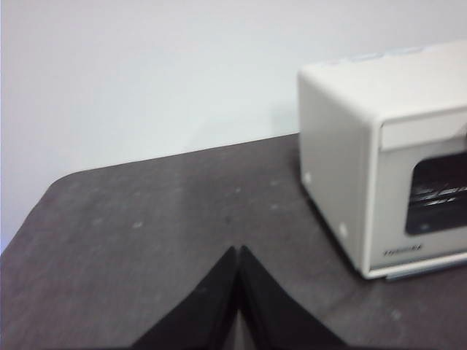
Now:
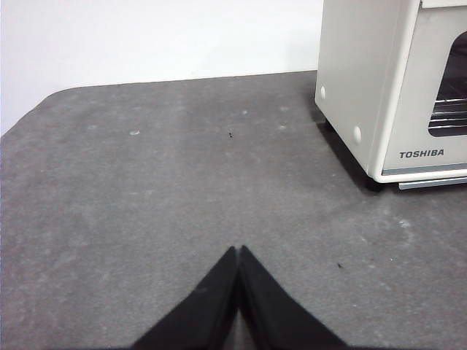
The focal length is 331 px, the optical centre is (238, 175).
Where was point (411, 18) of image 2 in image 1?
[374, 159]
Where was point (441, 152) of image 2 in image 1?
[420, 247]
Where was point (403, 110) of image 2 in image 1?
[379, 221]
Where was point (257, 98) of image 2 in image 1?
[248, 171]
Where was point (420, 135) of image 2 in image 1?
[398, 237]
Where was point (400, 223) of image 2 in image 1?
[392, 315]
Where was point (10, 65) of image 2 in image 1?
[12, 159]
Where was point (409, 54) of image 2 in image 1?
[378, 181]
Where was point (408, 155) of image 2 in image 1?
[390, 253]
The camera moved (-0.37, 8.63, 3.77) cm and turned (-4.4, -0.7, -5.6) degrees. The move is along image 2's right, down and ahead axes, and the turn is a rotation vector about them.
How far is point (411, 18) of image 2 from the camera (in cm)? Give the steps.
In image 1: (374, 159)
Lens distortion: small
With the camera's turn undone = (374, 159) rotated by (4.4, 0.7, 5.6) degrees = (382, 147)
Disparity in y = 147 - 18 = 129 px
Pixels from centre = 147 - 175 = -28 px
Depth = (focal length * move down - pixels from centre * move ahead) / disparity = (331 * 8.63 - (-28) * 3.77) / 129 = (2856.53 - (-105.56)) / 129 = 2962.09 / 129 = 23.0 cm
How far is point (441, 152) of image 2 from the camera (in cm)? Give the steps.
In image 1: (420, 247)
Lens distortion: small
With the camera's turn undone = (420, 247) rotated by (4.4, 0.7, 5.6) degrees = (416, 239)
Disparity in y = 239 - 152 = 87 px
Pixels from centre = 239 - 175 = 64 px
Depth = (focal length * move down - pixels from centre * move ahead) / disparity = (331 * 8.63 - 64 * 3.77) / 87 = (2856.53 - 241.28) / 87 = 2615.25 / 87 = 30.1 cm
